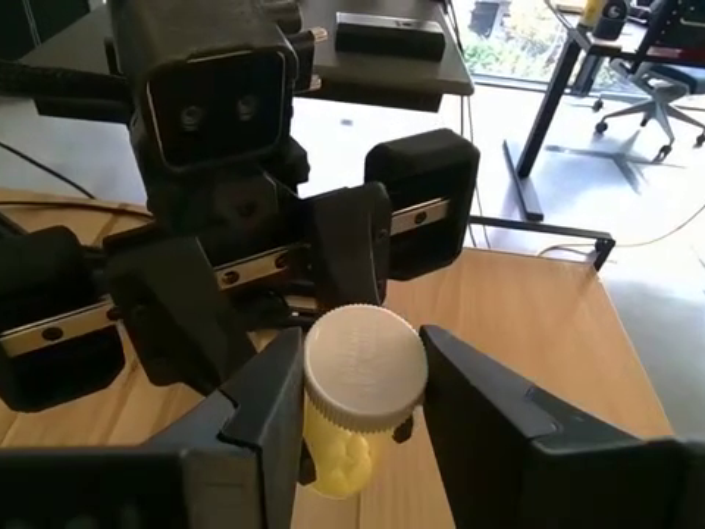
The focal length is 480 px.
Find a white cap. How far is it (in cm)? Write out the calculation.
Location: (364, 351)
Endpoints: (365, 304), (365, 432)
Span in pixels = 432 - 304 = 128 px
Real span ≈ 2.6 cm
Depth = focal length * real span / span in pixels = 480 * 2.6 / 128 = 9.8 cm
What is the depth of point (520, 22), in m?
3.137
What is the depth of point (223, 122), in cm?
14.3
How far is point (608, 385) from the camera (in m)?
0.313
